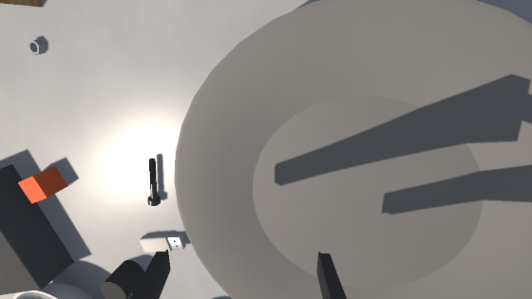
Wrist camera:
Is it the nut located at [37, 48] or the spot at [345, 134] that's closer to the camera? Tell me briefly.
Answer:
The spot at [345, 134] is nearer.
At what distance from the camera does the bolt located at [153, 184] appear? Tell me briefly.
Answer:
Approximately 22.5 cm.
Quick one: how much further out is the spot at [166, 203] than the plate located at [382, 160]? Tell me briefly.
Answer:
5.8 cm farther.
